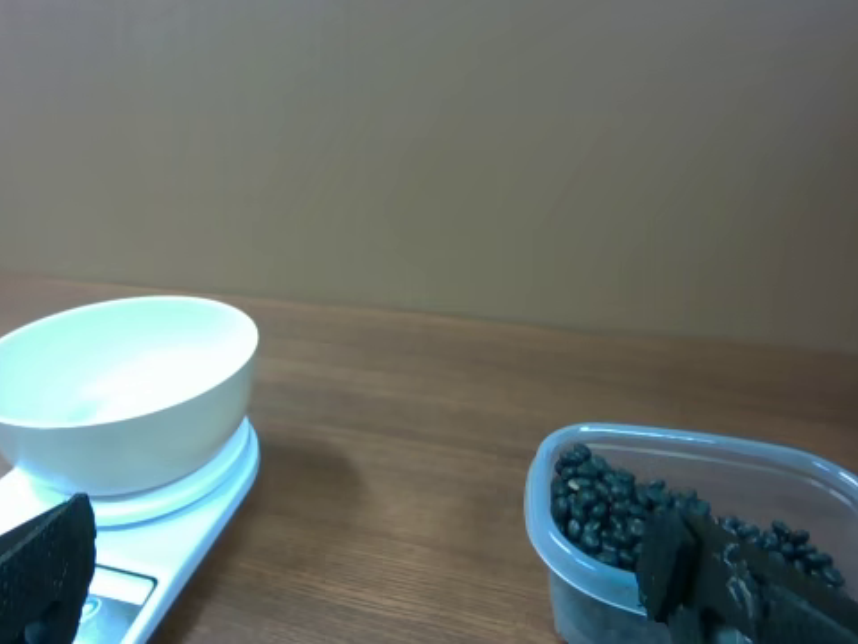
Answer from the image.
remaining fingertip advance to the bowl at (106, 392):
11 in
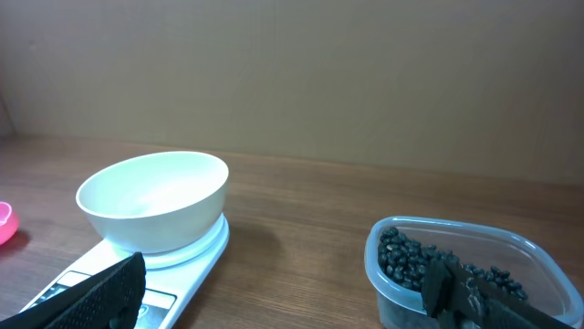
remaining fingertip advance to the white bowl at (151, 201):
11 in
